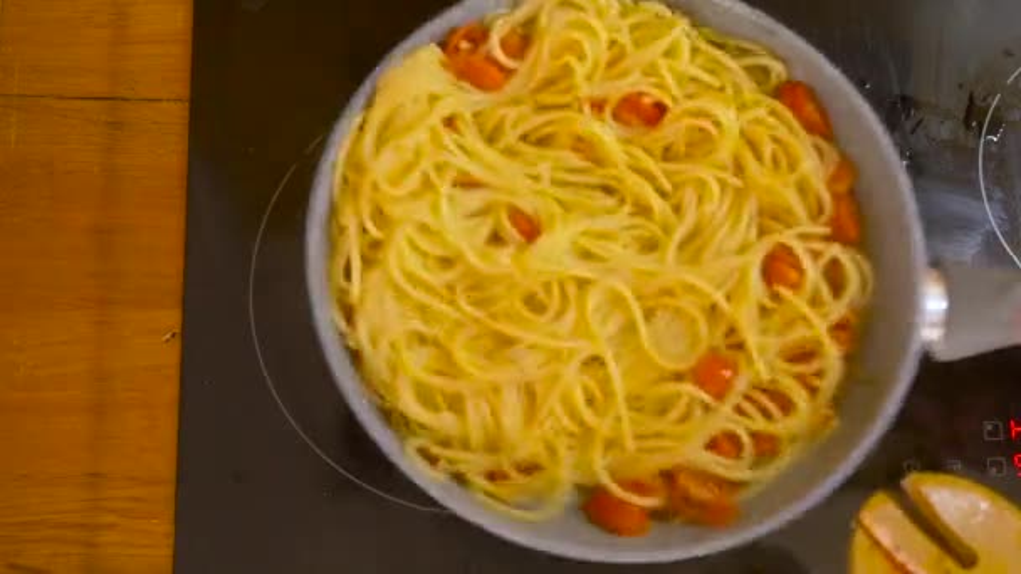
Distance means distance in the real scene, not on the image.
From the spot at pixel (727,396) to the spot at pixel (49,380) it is 29.7 cm.
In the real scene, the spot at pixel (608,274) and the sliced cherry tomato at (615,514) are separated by 10.6 cm, point to point.
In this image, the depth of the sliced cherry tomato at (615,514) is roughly 74.8 cm.
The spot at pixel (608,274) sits 77.2 cm from the camera.
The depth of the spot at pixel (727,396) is 76.6 cm.
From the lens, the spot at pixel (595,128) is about 78.1 cm away.
